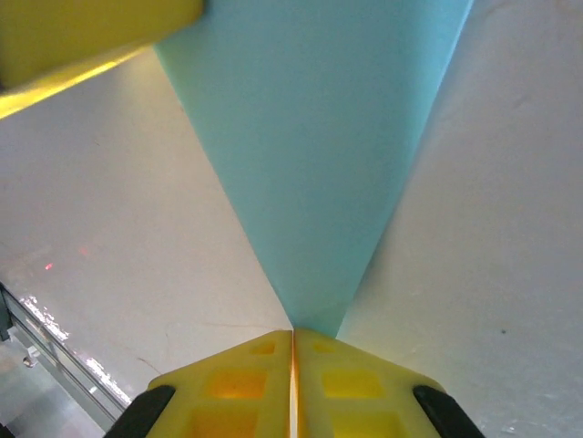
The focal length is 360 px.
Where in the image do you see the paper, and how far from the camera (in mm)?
[318, 138], 69 mm

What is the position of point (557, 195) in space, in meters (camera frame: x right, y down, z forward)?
(0.039, -0.003, 0.051)

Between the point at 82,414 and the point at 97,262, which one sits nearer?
the point at 97,262

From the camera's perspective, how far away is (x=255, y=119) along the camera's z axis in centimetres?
7.6

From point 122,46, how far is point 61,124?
0.082 meters

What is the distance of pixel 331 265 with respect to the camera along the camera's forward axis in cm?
8.0

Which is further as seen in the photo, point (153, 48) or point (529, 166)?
point (153, 48)

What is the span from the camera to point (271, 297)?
9.5 cm

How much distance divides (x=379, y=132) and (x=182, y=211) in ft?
0.205

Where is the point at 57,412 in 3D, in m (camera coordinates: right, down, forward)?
(-0.205, 0.171, 0.314)

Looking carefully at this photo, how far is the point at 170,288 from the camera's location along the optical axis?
12.3cm

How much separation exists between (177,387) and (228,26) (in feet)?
0.225

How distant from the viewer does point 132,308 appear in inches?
5.82

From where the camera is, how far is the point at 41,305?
0.731ft

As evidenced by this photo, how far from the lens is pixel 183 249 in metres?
0.110

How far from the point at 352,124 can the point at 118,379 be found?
0.198 meters

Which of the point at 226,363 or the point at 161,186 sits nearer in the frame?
the point at 226,363

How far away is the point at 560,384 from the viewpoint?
62 millimetres
